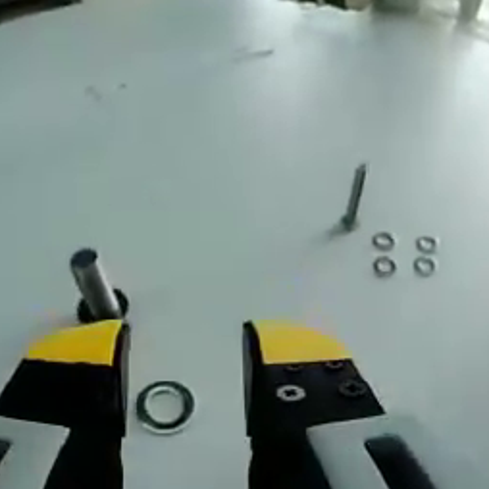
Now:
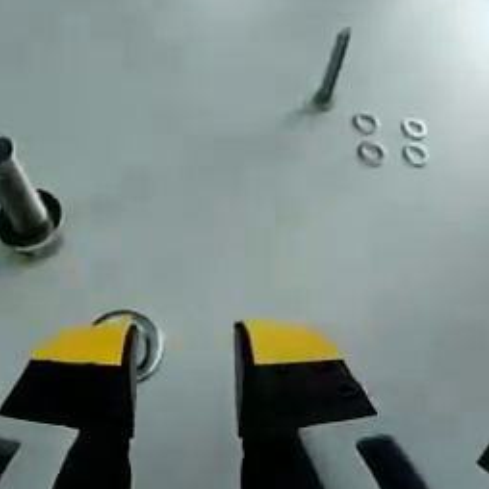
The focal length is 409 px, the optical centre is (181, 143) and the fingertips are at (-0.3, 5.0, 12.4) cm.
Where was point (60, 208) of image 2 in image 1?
[128, 303]
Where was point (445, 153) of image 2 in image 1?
[455, 263]
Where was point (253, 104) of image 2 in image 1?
[290, 226]
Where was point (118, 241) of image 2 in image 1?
[171, 329]
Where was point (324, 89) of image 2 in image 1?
[348, 213]
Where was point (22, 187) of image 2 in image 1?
[101, 285]
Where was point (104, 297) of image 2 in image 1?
[156, 369]
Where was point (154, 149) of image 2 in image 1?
[206, 260]
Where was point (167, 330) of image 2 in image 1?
[201, 396]
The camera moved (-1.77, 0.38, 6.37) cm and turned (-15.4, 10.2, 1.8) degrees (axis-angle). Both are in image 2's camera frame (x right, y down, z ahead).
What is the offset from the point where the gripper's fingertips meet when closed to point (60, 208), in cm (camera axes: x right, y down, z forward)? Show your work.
Same point in image 1: (128, 303)
Lens distortion: too large to triangulate
Depth by eye ~ 19.8 cm
Right of the camera ~ -6.1 cm
Down from the camera ~ 3.3 cm
From the fingertips = (right, down, depth) - fingertips = (-6.1, 3.3, 19.8) - (-0.3, 5.0, 12.4) = (-5.8, -1.7, 7.4) cm
If I closed now, would that point be between the fingertips? no
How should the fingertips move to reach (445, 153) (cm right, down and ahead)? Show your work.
Same point in image 1: (455, 263)
Lens distortion: too large to triangulate
Depth by eye ~ 24.3 cm
Right of the camera ~ 18.6 cm
Down from the camera ~ 0.6 cm
From the fingertips = (right, down, depth) - fingertips = (18.6, 0.6, 24.3) - (-0.3, 5.0, 12.4) = (18.9, -4.4, 11.9) cm
If I closed now, would that point be between the fingertips? no
